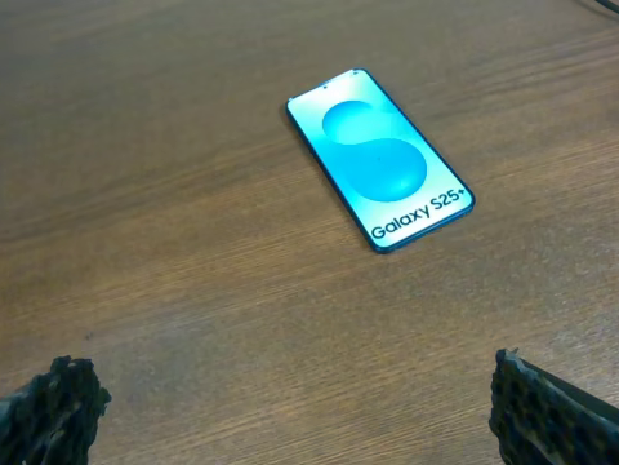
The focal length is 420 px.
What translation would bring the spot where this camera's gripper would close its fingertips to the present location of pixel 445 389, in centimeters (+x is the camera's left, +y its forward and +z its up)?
(-7.7, 13.3, -5.1)

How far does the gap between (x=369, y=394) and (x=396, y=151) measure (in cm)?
16.5

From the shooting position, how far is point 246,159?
328mm

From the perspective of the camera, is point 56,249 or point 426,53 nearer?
point 56,249

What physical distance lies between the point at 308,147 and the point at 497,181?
137 millimetres

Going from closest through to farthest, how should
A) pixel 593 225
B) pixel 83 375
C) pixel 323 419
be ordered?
pixel 83 375, pixel 323 419, pixel 593 225

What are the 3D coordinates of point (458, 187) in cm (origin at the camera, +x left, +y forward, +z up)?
(-9.8, 27.9, 2.9)

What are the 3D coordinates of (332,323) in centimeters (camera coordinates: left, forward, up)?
(-1.3, 25.4, -5.5)

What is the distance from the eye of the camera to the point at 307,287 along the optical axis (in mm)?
268

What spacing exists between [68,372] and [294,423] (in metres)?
0.17

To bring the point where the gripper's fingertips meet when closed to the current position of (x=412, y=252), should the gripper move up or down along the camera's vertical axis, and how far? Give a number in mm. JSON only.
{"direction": "up", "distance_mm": 21}

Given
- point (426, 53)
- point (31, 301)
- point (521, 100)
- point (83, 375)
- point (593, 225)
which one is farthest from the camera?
point (426, 53)

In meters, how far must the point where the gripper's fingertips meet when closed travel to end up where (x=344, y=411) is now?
0.15

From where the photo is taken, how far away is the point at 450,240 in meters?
0.27

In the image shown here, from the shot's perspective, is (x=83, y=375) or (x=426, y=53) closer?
(x=83, y=375)

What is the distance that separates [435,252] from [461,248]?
16 mm

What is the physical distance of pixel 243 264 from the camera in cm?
28.3

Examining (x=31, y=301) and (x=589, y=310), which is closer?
(x=589, y=310)

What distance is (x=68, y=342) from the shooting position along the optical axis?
0.888 ft

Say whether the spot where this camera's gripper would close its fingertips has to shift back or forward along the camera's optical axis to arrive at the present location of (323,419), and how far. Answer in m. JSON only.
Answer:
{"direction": "forward", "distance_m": 0.134}

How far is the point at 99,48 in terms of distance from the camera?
1.415 feet

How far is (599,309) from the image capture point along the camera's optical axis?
23.8 centimetres

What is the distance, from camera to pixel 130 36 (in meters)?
0.43

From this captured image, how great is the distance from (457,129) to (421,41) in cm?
10.5

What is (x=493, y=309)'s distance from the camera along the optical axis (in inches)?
9.70

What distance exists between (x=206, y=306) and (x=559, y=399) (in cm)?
22.3

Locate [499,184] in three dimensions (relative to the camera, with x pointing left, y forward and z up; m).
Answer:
(-0.129, 0.287, 0.033)
